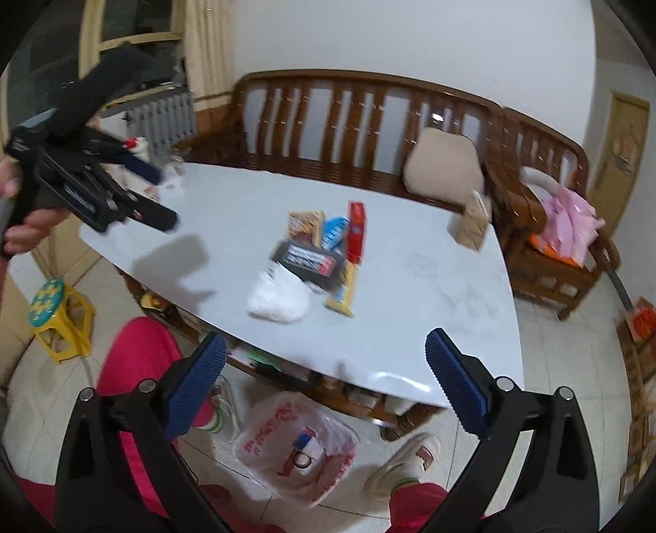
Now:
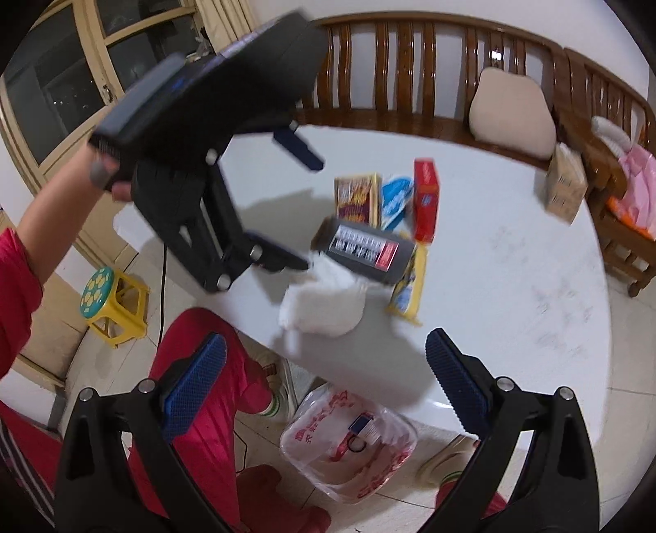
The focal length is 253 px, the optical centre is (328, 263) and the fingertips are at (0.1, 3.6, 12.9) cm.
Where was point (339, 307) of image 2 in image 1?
[290, 299]
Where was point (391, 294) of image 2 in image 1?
[330, 294]
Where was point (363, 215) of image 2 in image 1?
[310, 240]
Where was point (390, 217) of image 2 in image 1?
[330, 245]
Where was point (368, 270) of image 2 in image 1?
[313, 276]
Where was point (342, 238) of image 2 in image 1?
[293, 253]
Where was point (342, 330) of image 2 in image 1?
[294, 316]
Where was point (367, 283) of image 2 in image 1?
[311, 285]
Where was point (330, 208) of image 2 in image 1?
[284, 234]
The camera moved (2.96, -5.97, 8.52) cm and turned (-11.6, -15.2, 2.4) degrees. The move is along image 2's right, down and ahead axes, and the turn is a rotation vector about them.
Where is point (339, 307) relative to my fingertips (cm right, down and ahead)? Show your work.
Match in image 1: (290, 299)
Lens distortion: small
Corrected for the turn = (290, 299) rotated by (11.6, 15.2, -2.4) degrees = (358, 247)
Shift in y = 247 - 307 = -60 px
Pixels from centre = 247 - 263 = -16 px
Depth = (focal length * move down - pixels from centre * move ahead) / shift = (253 * (-5.97) - (-16) * 8.52) / (-60) = (-1510.41 - (-136.32)) / (-60) = -1374.09 / (-60) = 22.9 cm
Right of the camera = (x - centre x) * depth / focal length = (339 - 328) * 22.9 / 253 = 1.0 cm
Down from the camera = (y - centre y) * depth / focal length = (307 - 263) * 22.9 / 253 = 4.0 cm
Offset = (right, down, depth) - fingertips = (1.0, 4.0, 22.9) - (0.1, 3.6, 12.9) = (0.9, 0.4, 10.0) cm
Between the fingers? no
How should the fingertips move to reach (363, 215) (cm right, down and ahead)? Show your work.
Match in image 1: (310, 240)
Lens distortion: small
Corrected for the turn = (310, 240) rotated by (11.6, 15.2, -2.4) degrees = (376, 185)
Shift in y = 185 - 215 = -30 px
Pixels from centre = 185 - 263 = -78 px
Depth = (focal length * move down - pixels from centre * move ahead) / shift = (253 * (-5.97) - (-78) * 8.52) / (-30) = (-1510.41 - (-664.56)) / (-30) = -845.85 / (-30) = 28.2 cm
Right of the camera = (x - centre x) * depth / focal length = (363 - 328) * 28.2 / 253 = 3.9 cm
Down from the camera = (y - centre y) * depth / focal length = (215 - 263) * 28.2 / 253 = -5.4 cm
Offset = (right, down, depth) - fingertips = (3.9, -5.4, 28.2) - (0.1, 3.6, 12.9) = (3.8, -9.0, 15.3) cm
Between the fingers? no
